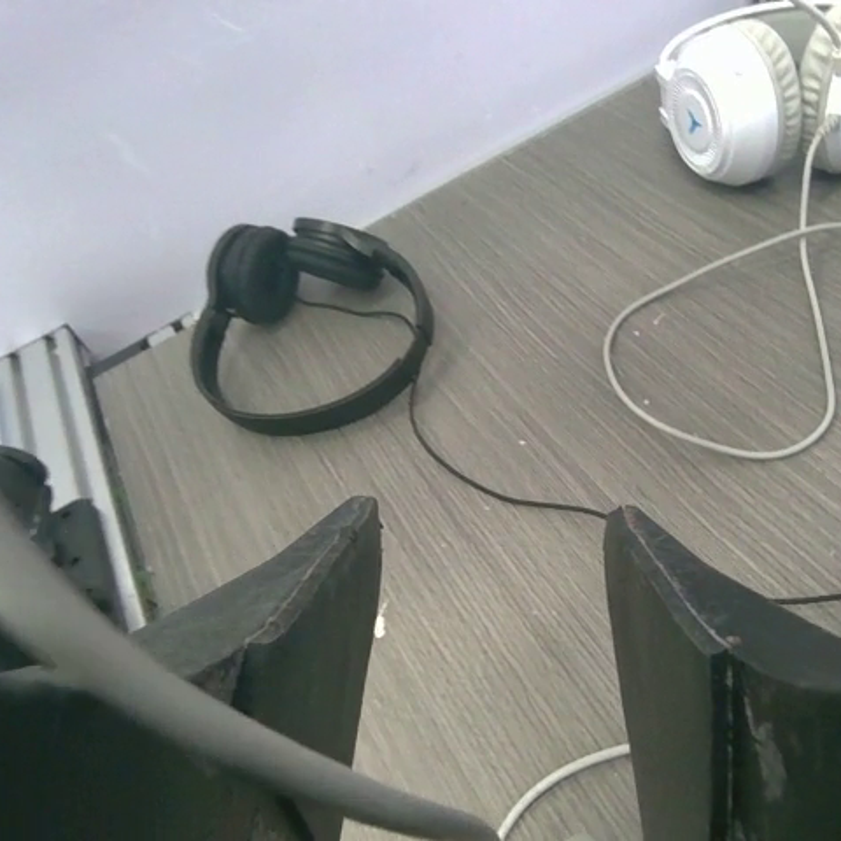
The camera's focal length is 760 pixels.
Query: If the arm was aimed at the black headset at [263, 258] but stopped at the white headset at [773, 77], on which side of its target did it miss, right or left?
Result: right
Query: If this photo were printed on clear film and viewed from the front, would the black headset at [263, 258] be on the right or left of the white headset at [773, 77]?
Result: left
